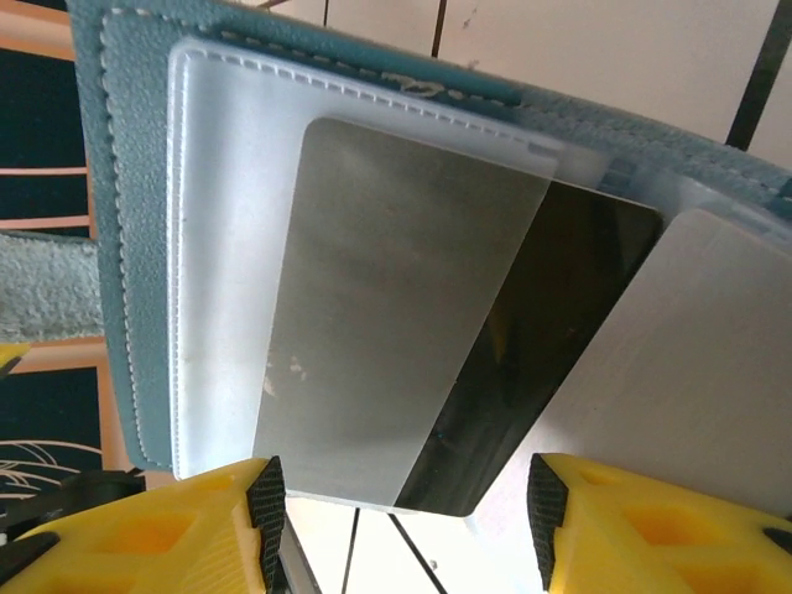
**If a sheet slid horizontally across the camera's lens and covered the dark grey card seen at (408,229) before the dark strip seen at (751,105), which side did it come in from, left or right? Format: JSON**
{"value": "left"}

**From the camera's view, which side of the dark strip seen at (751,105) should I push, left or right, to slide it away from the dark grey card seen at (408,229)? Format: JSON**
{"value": "left"}

